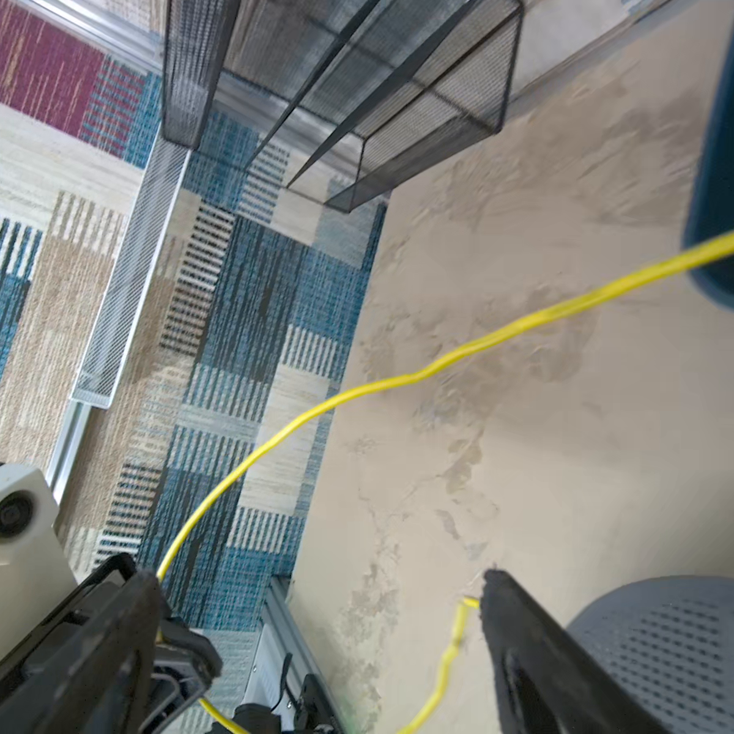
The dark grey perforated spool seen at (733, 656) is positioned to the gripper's right.
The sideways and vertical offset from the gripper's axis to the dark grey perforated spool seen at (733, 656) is 17.4 cm right and 9.2 cm down.
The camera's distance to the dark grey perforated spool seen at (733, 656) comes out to 17.2 cm.
